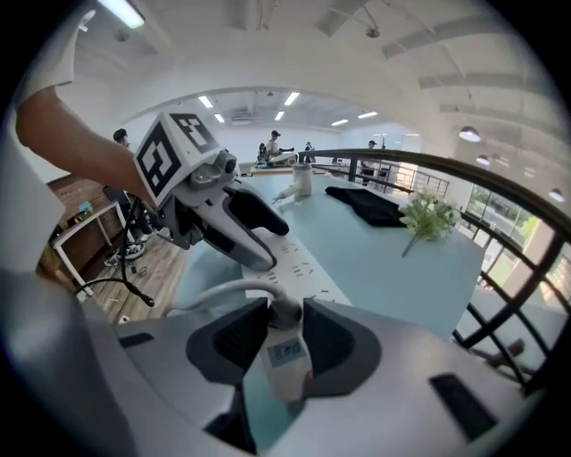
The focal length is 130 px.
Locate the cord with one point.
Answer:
[219, 294]

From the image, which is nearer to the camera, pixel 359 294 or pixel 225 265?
pixel 359 294

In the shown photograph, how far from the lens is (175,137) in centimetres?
7.8

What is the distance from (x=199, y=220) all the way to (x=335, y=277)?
183 millimetres

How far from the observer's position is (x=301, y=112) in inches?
188.23

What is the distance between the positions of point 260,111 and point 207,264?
670.8 cm

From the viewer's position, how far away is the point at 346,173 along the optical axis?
119.3cm

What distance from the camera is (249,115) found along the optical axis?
4.506m

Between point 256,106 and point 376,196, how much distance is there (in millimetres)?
6224

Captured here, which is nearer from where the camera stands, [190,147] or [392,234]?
[190,147]

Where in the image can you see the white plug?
[288, 357]

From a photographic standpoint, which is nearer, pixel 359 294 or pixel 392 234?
pixel 359 294

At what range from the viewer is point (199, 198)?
11.3 centimetres

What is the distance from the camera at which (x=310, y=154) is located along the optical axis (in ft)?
6.235

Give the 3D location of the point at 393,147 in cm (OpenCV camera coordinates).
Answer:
(400.2, -310.1, 385.8)

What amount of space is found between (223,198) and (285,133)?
20.983 feet

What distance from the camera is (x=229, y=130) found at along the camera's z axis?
15.144 feet

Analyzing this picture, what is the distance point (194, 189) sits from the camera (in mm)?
113

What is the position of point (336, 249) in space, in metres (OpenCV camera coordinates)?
(0.087, 0.036, 0.229)
